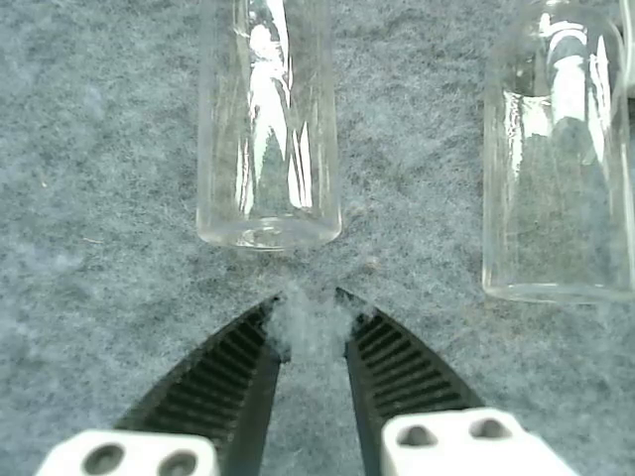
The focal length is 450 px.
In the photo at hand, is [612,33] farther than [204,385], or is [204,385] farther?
[612,33]

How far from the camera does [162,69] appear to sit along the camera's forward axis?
6.34 inches

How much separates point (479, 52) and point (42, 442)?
0.199 metres

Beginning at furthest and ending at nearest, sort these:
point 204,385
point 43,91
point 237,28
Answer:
1. point 43,91
2. point 237,28
3. point 204,385

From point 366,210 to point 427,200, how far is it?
0.022 m

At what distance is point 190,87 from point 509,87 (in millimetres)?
114

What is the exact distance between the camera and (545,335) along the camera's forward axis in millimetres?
152

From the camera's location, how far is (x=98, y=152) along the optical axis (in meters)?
0.153

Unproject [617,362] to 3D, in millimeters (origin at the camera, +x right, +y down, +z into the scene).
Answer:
(102, 42, 152)

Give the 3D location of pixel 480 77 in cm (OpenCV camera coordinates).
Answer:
(6.2, -6.1, 17.1)

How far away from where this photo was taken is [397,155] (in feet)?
0.528

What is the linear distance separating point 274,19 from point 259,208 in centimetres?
6.0

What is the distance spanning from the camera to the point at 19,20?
0.529ft

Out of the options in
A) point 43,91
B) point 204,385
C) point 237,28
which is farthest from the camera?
point 43,91

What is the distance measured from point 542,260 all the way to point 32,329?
0.158 meters

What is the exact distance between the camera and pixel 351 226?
0.505 ft

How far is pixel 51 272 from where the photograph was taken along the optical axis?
0.143 meters

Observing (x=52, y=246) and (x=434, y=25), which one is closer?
(x=52, y=246)

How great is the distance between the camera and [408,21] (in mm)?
173

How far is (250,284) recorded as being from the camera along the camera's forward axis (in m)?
0.147

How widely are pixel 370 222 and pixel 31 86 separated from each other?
0.417ft

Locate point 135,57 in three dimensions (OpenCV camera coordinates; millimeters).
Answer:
(-65, -65, 161)

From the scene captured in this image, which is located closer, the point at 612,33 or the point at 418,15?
the point at 612,33
